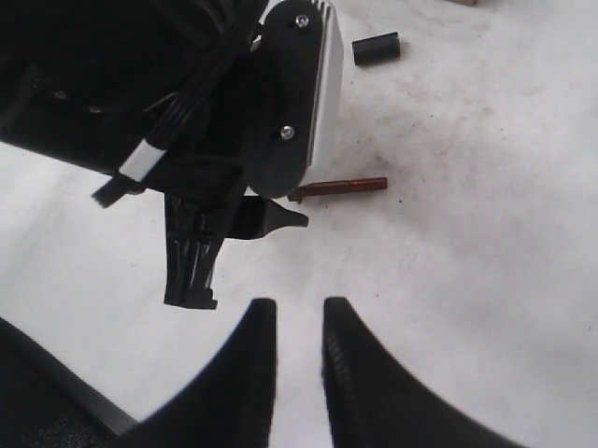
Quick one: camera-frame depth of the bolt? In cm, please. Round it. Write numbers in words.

Thirty-three centimetres.

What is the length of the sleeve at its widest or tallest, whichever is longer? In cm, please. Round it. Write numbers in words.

Three centimetres.

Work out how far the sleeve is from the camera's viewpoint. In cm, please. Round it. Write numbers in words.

Thirty-three centimetres.

